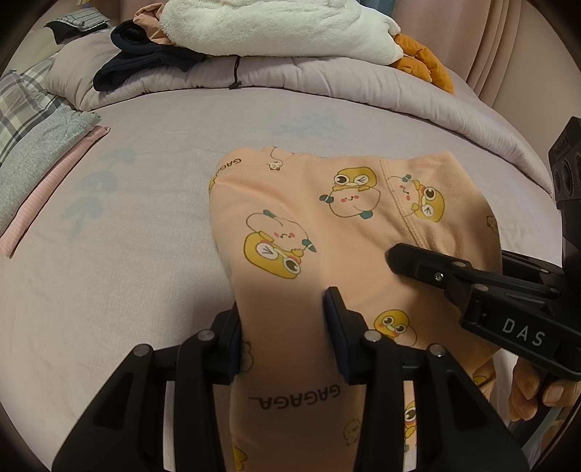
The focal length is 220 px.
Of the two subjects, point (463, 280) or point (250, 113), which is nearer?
point (463, 280)

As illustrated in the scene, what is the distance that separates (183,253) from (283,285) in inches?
3.60

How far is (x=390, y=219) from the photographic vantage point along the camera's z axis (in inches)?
5.35

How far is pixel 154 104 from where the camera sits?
0.292 meters

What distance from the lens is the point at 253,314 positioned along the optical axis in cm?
8.8

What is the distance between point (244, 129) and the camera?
0.829ft

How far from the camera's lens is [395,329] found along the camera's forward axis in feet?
0.358

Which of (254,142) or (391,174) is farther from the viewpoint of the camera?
(254,142)

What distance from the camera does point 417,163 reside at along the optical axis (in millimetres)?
145

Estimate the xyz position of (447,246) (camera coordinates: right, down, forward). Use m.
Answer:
(0.094, 0.005, 0.115)

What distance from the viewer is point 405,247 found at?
0.387 ft

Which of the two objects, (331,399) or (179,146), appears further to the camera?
(179,146)

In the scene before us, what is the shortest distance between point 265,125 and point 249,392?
28.2 cm

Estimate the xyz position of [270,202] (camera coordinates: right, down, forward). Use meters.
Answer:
(-0.016, -0.022, 0.139)

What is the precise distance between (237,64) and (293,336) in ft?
1.448

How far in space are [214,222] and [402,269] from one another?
0.374 ft

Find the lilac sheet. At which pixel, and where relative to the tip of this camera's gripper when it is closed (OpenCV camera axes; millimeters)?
(108, 261), offset (-150, -15, 3)

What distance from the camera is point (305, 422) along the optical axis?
6.8cm
